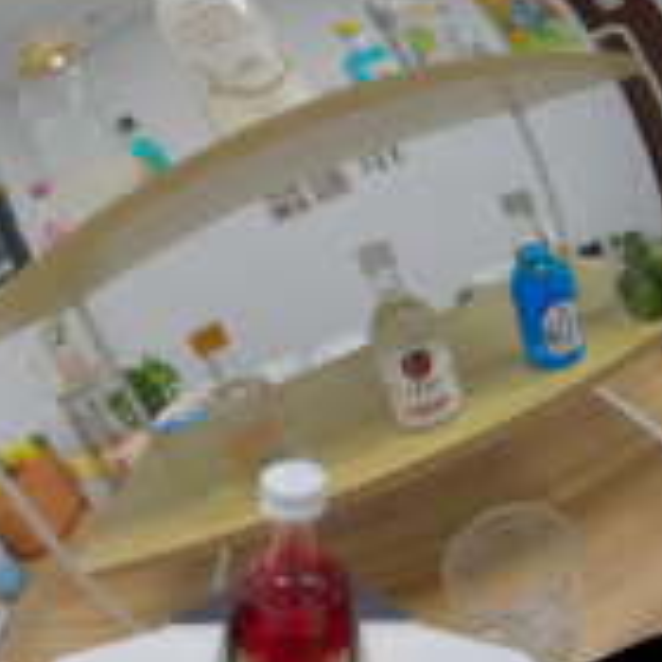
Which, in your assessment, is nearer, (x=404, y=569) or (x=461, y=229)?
(x=404, y=569)

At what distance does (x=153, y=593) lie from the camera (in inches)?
14.66

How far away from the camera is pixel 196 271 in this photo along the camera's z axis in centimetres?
192.5

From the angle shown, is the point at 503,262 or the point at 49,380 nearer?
the point at 49,380

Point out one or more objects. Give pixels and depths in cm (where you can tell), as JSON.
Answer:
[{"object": "empty clear glass", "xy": [513, 565]}, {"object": "orange cap", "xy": [210, 338], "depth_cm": 19.4}, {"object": "blue bottle", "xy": [546, 304], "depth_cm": 20.0}, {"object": "small plant", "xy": [144, 385]}, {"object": "white bottle", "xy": [229, 30]}, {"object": "orange pot", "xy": [44, 494], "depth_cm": 55.6}]

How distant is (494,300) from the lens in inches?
13.94

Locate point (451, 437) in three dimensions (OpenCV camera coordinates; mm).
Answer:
(62, 52, 198)

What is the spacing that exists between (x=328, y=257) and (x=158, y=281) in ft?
2.765

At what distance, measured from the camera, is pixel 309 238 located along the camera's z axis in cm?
194.5

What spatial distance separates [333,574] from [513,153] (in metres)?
2.337

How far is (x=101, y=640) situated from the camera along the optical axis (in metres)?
0.307

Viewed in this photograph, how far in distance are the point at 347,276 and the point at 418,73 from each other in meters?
1.860

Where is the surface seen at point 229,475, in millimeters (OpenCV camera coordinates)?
(-66, 94, 254)

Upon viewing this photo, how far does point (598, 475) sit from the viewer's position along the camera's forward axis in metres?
0.300

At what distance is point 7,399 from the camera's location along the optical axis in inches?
38.20

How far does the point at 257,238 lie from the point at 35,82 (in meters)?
1.807

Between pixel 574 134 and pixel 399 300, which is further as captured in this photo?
pixel 574 134

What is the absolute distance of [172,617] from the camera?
327mm
